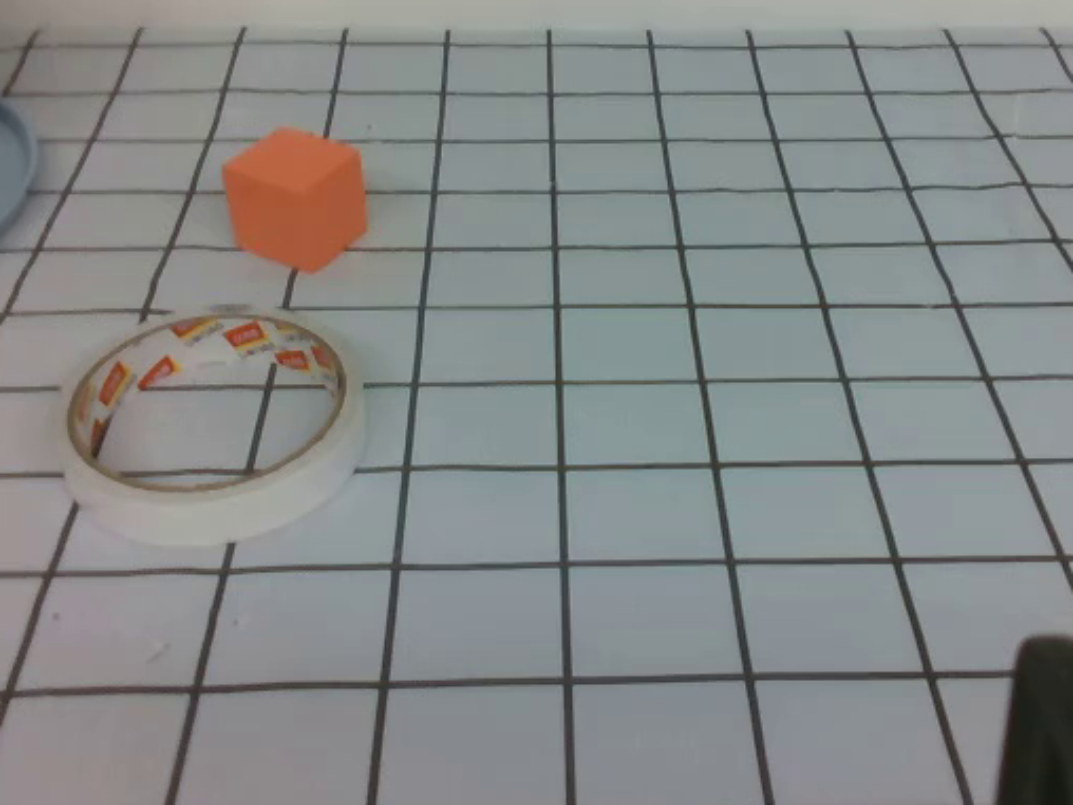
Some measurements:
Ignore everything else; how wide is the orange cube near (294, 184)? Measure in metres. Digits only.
0.051
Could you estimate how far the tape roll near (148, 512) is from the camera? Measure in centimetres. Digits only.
36.2
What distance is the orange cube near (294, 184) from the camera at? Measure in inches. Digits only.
18.6
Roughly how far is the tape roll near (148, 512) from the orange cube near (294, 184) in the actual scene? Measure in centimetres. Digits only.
15.6
